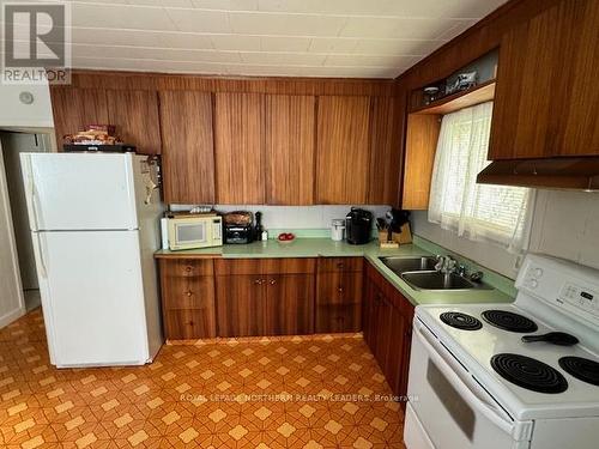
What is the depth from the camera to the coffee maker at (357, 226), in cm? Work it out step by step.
Edges: (359, 207), (359, 244)
True size across the line of sight ≈ 36.6 cm
Size in the image = 244 - 207 = 37 px
Focal length ≈ 310 px
Depth = focal length * true size / size in the image = 310 * 36.6 / 37 = 306.6 cm
